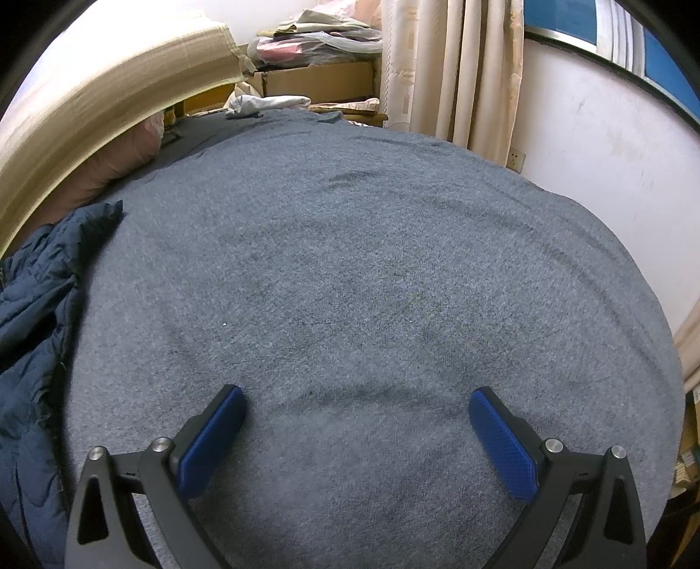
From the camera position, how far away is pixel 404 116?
101.5cm

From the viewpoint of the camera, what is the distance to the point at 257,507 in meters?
0.076

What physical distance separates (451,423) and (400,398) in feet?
0.082

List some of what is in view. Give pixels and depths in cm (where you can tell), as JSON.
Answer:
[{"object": "boxes", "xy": [315, 80], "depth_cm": 91.5}, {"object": "curtain", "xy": [451, 64]}]

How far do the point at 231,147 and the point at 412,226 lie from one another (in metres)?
0.391

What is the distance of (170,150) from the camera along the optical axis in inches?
18.47

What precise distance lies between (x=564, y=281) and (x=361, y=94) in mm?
1459

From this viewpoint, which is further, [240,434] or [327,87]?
[327,87]

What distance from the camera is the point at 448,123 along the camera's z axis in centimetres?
81.8

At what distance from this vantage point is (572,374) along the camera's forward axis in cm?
10.6

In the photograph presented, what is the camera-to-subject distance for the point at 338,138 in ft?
1.210

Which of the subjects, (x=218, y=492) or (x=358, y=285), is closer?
(x=218, y=492)

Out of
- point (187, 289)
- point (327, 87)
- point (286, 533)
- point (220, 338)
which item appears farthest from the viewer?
point (327, 87)

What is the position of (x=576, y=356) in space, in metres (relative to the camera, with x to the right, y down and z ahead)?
(0.129, 0.029, 0.112)

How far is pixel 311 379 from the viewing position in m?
0.114

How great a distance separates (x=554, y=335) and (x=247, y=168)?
0.354 m

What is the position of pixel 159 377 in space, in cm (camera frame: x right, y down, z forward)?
(-9.9, 3.6, 11.0)

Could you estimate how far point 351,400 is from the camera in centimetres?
10.8
